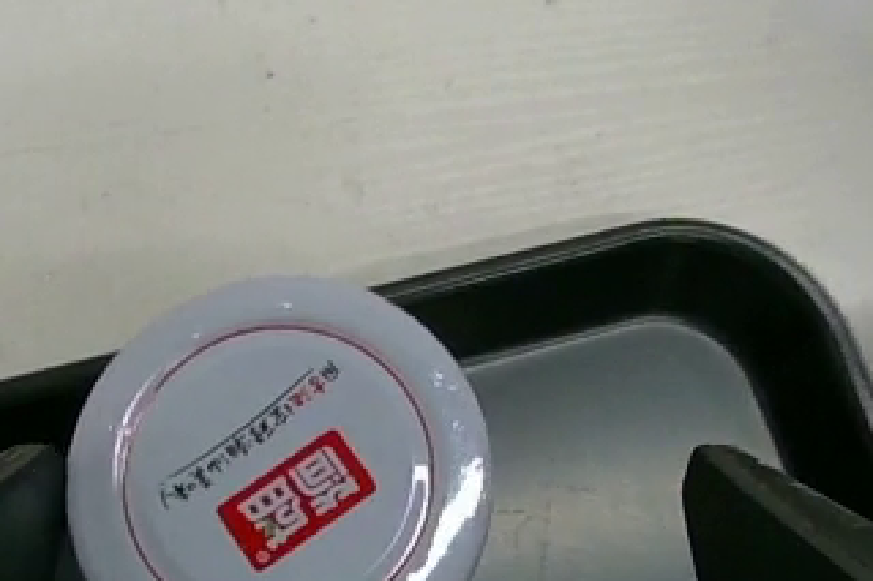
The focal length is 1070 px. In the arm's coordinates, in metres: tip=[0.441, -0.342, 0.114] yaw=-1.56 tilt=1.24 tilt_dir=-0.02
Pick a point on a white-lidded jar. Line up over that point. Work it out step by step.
White-lidded jar: at (276, 489)
Going straight down, the gripper lands at: (371, 475)
Gap right in the image ~ -0.014 m
Gap up in the image ~ -0.002 m
Image right, in the arm's axes = (cos(yaw), sin(yaw)) = (cos(-1.56), sin(-1.56)) = (0.011, -1.000)
Image up, in the arm's axes = (-sin(yaw), cos(yaw)) = (1.000, 0.011)
Move = gap right * image right + gap up * image up = -0.014 * (0.011, -1.000) + (-0.002) * (1.000, 0.011) = (-0.002, 0.014) m
Goal = tip + move = (0.441, -0.342) + (-0.002, 0.014) = (0.439, -0.328) m
Distance to move = sqrt((-0.002)**2 + 0.014**2) = 0.014 m
Lined up before the move (within 0.02 m)? 0.014 < 0.02, so yes
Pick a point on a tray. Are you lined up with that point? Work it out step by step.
Tray: at (645, 246)
Going straight down, the gripper lands at: (371, 475)
Gap right in the image ~ 0.064 m
Gap up in the image ~ 0.071 m
Image right, in the arm's axes = (cos(yaw), sin(yaw)) = (cos(-1.56), sin(-1.56)) = (0.011, -1.000)
Image up, in the arm's axes = (-sin(yaw), cos(yaw)) = (1.000, 0.011)
Move = gap right * image right + gap up * image up = 0.064 * (0.011, -1.000) + 0.071 * (1.000, 0.011) = (0.072, -0.063) m
Goal = tip + move = (0.441, -0.342) + (0.072, -0.063) = (0.513, -0.405) m
Distance to move = sqrt(0.072**2 + (-0.063)**2) = 0.096 m
Lined up (within 0.02 m)? 0.096 >= 0.02, so no
